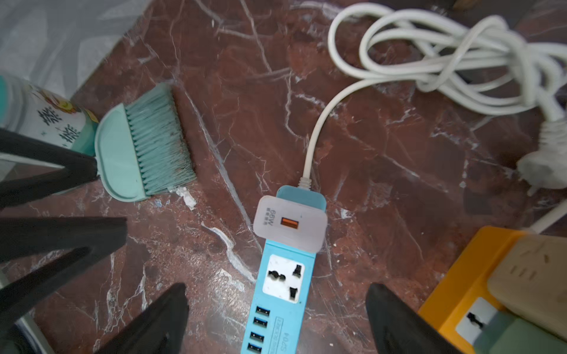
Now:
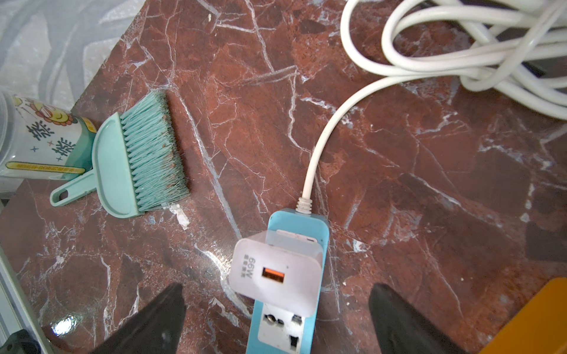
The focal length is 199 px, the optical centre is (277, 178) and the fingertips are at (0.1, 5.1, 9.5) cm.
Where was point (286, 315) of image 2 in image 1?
[288, 270]
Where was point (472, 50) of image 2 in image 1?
[423, 62]
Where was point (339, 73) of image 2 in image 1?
[326, 75]
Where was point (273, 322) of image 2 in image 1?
[275, 277]
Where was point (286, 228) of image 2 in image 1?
[291, 198]
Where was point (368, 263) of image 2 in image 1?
[353, 226]
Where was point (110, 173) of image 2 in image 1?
[114, 159]
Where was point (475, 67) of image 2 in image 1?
[425, 73]
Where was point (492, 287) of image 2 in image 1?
[443, 237]
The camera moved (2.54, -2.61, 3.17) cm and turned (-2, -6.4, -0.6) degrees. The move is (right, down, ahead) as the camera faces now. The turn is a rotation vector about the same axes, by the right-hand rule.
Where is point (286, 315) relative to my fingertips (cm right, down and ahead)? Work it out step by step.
In image 1: (288, 270)
Lens distortion: small
Corrected for the turn = (288, 270) rotated by (2, 6.4, 0.6) degrees = (309, 263)
Shift in y = 263 - 315 = -52 px
Pixels from centre = 263 - 178 = 85 px
Depth = (focal length * move down - pixels from centre * move ahead) / shift = (199 * (-2.61) - 85 * 3.17) / (-52) = (-519.39 - 269.45) / (-52) = -788.84 / (-52) = 15.2 cm
Right of the camera: about 0.7 cm
Down from the camera: about 9.8 cm
From the fingertips = (right, down, depth) - fingertips = (0.7, 9.8, 15.2) - (0.1, 5.1, 9.5) = (0.6, 4.7, 5.7) cm
Between the fingers? no
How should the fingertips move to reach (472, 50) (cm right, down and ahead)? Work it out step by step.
In image 1: (423, 62)
Lens distortion: small
Corrected for the turn = (423, 62) rotated by (2, 6.4, 0.6) degrees = (466, 42)
Shift in y = 42 - 50 = -8 px, too small to triangulate
Depth: about 14.1 cm
Right of the camera: about 13.9 cm
Down from the camera: about -8.4 cm
From the fingertips = (right, down, depth) - fingertips = (13.9, -8.4, 14.1) - (0.1, 5.1, 9.5) = (13.8, -13.5, 4.6) cm
Between the fingers? no
